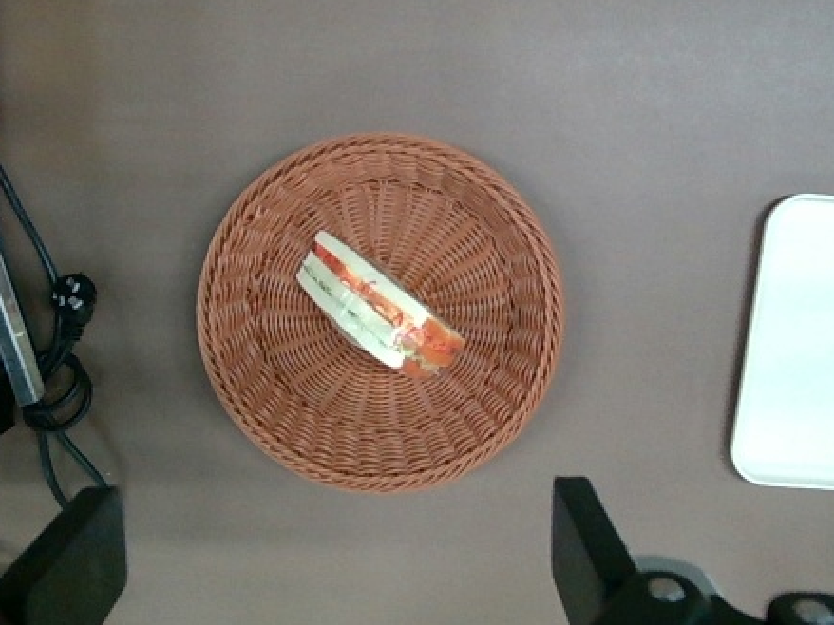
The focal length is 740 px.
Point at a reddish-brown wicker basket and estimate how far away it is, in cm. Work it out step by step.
Pixel: (415, 204)
Edge pixels: (198, 312), (561, 312)
Apparent size = 561 - 198 = 363 px
Physical size ≈ 29.2 cm
Distance = focal length × physical size / apparent size = 740 × 29.2 / 363 = 59.5 cm
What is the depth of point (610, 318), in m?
0.651
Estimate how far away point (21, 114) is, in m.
0.619
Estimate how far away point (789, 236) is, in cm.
63.9
